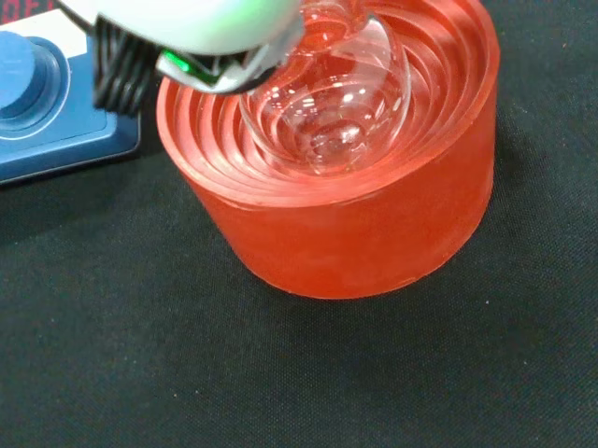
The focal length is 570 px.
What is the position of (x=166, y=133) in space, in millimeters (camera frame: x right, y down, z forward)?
(-37, -25, 156)

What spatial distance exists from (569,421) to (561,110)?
0.10 metres

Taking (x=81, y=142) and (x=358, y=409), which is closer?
(x=358, y=409)

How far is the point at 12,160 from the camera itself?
208mm

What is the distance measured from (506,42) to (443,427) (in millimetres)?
141

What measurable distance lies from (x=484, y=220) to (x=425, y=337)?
0.04 m

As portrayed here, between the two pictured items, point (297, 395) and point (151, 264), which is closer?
point (297, 395)

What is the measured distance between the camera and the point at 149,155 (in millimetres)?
222

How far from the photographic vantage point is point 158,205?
20.7cm

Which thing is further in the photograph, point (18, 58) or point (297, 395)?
point (18, 58)

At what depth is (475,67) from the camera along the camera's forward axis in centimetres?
14.7

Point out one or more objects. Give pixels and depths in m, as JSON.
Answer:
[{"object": "bulb", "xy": [327, 108], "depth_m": 0.157}]

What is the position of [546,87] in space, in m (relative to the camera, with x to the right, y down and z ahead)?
(0.083, -0.047, 0.195)

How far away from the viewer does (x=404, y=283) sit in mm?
165

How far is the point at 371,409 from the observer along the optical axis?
150mm

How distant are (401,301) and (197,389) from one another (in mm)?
64

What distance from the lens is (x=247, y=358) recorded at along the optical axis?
16.6cm

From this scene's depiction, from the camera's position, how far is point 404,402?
149 millimetres
